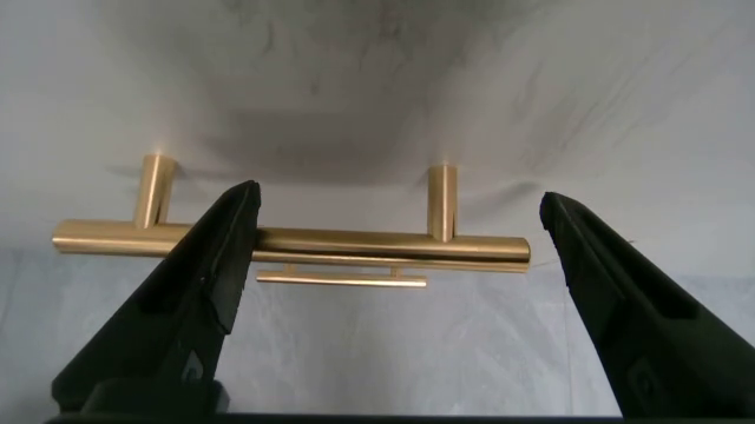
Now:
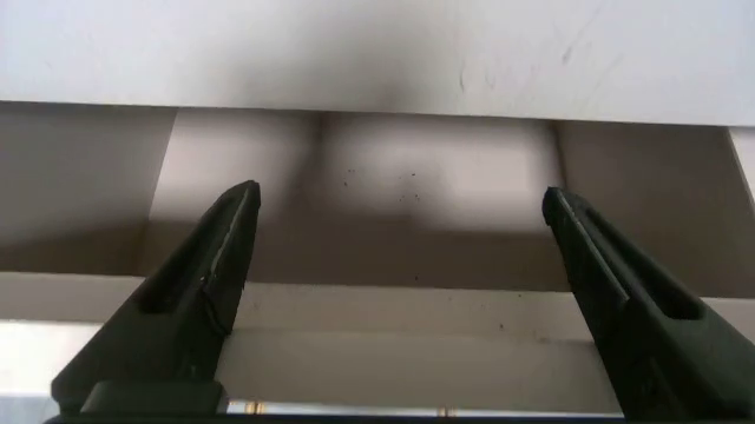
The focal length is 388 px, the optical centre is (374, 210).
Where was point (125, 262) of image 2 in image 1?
out of view
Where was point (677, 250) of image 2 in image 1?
out of view
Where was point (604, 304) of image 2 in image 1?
on the gripper
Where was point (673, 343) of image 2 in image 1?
on the gripper
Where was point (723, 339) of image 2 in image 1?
on the gripper
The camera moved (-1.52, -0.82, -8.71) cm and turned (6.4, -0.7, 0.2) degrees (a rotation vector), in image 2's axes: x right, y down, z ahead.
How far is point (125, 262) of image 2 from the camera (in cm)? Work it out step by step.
Match in image 1: out of view, so can't triangulate
Depth by eye ≈ 26.7 cm
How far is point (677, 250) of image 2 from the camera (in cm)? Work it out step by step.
Match in image 1: out of view, so can't triangulate
Depth by eye ≈ 19.2 cm
